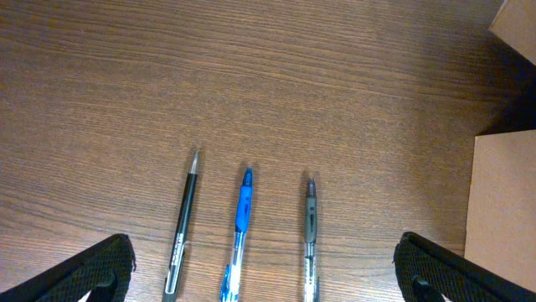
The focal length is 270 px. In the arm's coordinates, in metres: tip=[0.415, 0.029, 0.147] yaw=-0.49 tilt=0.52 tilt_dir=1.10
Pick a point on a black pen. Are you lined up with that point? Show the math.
Black pen: at (177, 254)
Going straight down, the gripper lands at: (270, 198)
Error right in the image: about -0.081 m
Error up in the image: about -0.050 m
Image right, in the arm's axes = (cos(yaw), sin(yaw)) = (cos(-0.49), sin(-0.49)) = (0.882, -0.471)
Image up, in the arm's axes = (-sin(yaw), cos(yaw)) = (0.471, 0.882)
Move = error right * image right + error up * image up = -0.081 * (0.882, -0.471) + (-0.050) * (0.471, 0.882) = (-0.095, -0.006) m
Target = tip + move = (0.415, 0.029) + (-0.095, -0.006) = (0.320, 0.023) m
Distance to move = sqrt((-0.095)^2 + (-0.006)^2) = 0.095 m
Lined up (within 0.02 m)? 0.095 >= 0.02, so no
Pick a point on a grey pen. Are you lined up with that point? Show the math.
Grey pen: at (310, 272)
Going straight down, the gripper lands at: (270, 198)
Error right in the image: about 0.038 m
Error up in the image: about -0.066 m
Image right, in the arm's axes = (cos(yaw), sin(yaw)) = (cos(-0.49), sin(-0.49)) = (0.882, -0.471)
Image up, in the arm's axes = (-sin(yaw), cos(yaw)) = (0.471, 0.882)
Move = error right * image right + error up * image up = 0.038 * (0.882, -0.471) + (-0.066) * (0.471, 0.882) = (0.002, -0.076) m
Target = tip + move = (0.415, 0.029) + (0.002, -0.076) = (0.417, -0.047) m
Distance to move = sqrt(0.002^2 + (-0.076)^2) = 0.076 m
Lined up (within 0.02 m)? 0.076 >= 0.02, so no
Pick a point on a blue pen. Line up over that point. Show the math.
Blue pen: at (231, 278)
Going straight down, the gripper lands at: (270, 198)
Error right in the image: about -0.033 m
Error up in the image: about -0.071 m
Image right, in the arm's axes = (cos(yaw), sin(yaw)) = (cos(-0.49), sin(-0.49)) = (0.882, -0.471)
Image up, in the arm's axes = (-sin(yaw), cos(yaw)) = (0.471, 0.882)
Move = error right * image right + error up * image up = -0.033 * (0.882, -0.471) + (-0.071) * (0.471, 0.882) = (-0.063, -0.047) m
Target = tip + move = (0.415, 0.029) + (-0.063, -0.047) = (0.352, -0.018) m
Distance to move = sqrt((-0.063)^2 + (-0.047)^2) = 0.079 m
Lined up before moving (within 0.02 m)? 0.079 >= 0.02, so no
